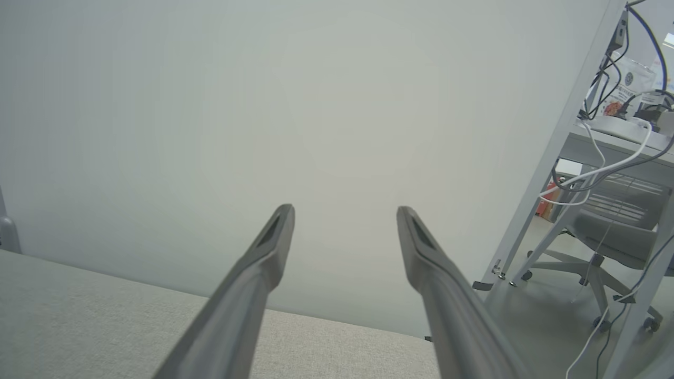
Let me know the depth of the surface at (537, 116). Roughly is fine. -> about 17 inches
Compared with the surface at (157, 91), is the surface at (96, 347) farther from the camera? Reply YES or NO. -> NO
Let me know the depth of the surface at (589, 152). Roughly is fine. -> about 26 inches
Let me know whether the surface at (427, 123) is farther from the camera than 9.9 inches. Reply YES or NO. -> YES
